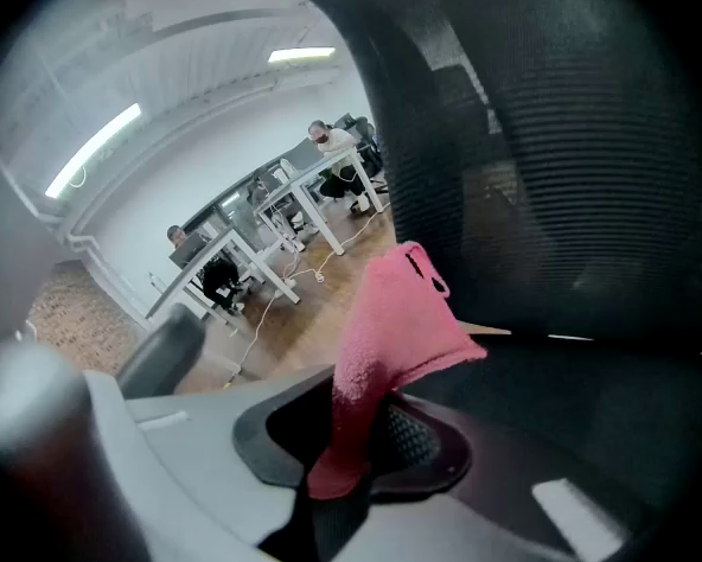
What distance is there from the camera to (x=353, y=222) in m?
2.011

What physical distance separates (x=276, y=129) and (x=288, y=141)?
33.9 centimetres

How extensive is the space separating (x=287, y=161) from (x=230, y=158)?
241.3 cm

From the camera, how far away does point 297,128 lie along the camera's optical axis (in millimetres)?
2986

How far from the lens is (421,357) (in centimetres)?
8.9

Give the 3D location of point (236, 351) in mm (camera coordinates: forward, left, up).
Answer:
(1355, 1005, -613)

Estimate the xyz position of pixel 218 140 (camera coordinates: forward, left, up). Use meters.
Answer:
(2.280, 2.359, 2.506)

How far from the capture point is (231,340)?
153.6cm

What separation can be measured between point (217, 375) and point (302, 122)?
14.754 feet

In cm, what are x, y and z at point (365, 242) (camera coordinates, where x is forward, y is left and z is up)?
(150.9, -12.6, 33.2)

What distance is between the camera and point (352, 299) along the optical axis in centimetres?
107.4

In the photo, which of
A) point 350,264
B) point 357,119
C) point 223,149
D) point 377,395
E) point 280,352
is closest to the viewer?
point 377,395

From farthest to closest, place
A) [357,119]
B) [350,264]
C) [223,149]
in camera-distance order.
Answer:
[223,149], [357,119], [350,264]

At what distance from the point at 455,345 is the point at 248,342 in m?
1.638

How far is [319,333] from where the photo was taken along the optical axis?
3.309 feet

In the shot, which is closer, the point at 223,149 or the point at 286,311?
the point at 286,311

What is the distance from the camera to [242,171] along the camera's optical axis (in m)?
2.745

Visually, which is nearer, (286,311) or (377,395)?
(377,395)

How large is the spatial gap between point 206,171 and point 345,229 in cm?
285.2

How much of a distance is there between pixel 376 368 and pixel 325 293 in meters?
1.214

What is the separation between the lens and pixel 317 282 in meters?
1.450

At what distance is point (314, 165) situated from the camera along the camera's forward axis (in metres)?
1.267

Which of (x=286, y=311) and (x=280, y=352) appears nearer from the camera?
(x=280, y=352)
